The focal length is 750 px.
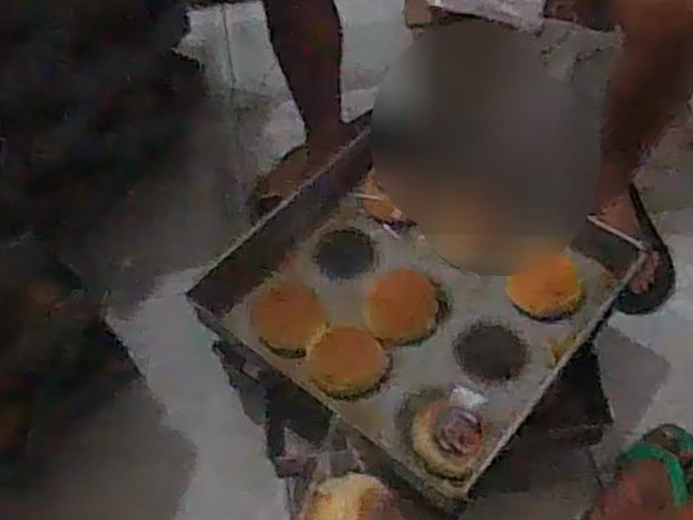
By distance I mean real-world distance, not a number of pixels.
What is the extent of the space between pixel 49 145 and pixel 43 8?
177 mm

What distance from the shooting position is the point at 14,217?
3.059ft

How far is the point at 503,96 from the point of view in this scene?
106.7cm

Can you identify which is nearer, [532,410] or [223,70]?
[532,410]

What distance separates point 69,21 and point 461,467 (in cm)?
77.5

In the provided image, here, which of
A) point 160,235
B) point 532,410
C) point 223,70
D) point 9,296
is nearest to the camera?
point 532,410

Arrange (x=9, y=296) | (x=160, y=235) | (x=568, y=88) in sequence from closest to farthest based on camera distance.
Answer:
(x=9, y=296), (x=568, y=88), (x=160, y=235)

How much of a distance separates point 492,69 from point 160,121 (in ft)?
1.732

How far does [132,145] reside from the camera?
116.6 centimetres

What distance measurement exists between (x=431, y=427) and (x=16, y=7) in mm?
726

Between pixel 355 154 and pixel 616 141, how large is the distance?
0.359m

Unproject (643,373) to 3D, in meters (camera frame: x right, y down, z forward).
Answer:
(0.406, 0.156, 1.022)

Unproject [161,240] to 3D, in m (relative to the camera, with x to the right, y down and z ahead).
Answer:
(-0.306, -0.032, 1.234)

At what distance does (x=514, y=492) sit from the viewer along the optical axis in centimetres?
79.9

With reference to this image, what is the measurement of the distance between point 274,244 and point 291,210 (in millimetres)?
54

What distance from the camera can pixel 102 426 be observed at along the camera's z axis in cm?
100.3

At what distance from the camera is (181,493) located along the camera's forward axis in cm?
102.3

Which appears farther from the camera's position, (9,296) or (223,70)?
(223,70)

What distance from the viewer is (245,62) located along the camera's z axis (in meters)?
1.479

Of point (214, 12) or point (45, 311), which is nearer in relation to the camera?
point (45, 311)

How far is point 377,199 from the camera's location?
1034 mm

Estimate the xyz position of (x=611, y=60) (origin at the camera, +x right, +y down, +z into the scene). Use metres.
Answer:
(0.348, -0.262, 0.995)

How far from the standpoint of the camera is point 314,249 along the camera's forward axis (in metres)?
1.010
